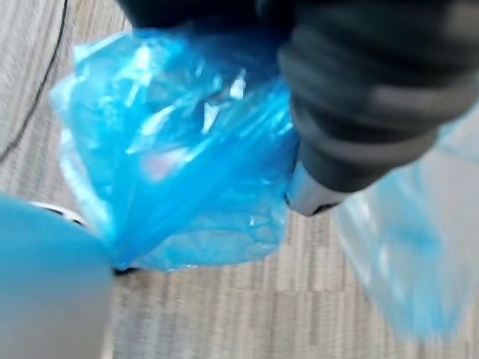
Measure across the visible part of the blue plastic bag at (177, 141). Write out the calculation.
Real size: about 10.6 cm
Edges: (160, 30), (196, 264)
Size in pixels = sqrt((196 - 160)^2 + (264 - 30)^2) = 237 px
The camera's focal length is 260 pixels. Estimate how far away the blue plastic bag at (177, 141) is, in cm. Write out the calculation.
Depth = focal length * real size / size in pixels = 260 * 10.6 / 237 = 11.6 cm
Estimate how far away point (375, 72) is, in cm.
6.1
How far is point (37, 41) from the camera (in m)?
0.49
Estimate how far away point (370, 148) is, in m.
0.07
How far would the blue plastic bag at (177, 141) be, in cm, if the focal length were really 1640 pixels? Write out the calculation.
Depth = focal length * real size / size in pixels = 1640 * 10.6 / 237 = 73.4 cm
